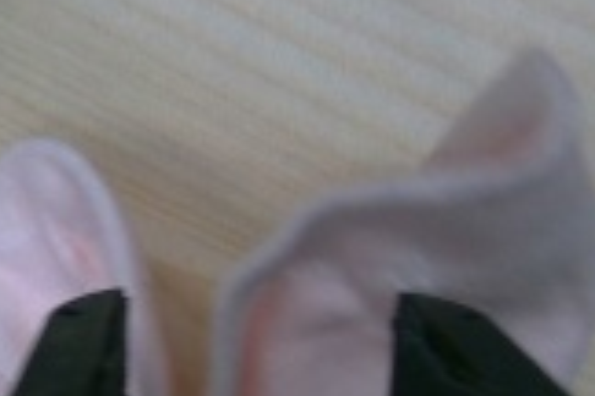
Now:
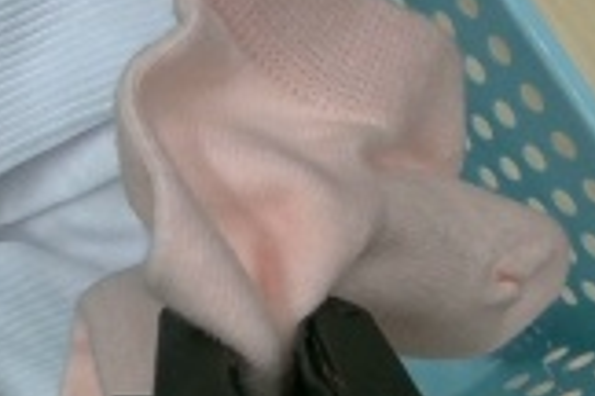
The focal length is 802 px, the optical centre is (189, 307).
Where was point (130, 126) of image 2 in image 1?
moved
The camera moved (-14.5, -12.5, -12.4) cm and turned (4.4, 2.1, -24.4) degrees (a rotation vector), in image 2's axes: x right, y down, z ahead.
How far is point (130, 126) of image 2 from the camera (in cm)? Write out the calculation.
Match in image 1: it moved, so can't triangulate
Estimated depth ≈ 10.2 cm
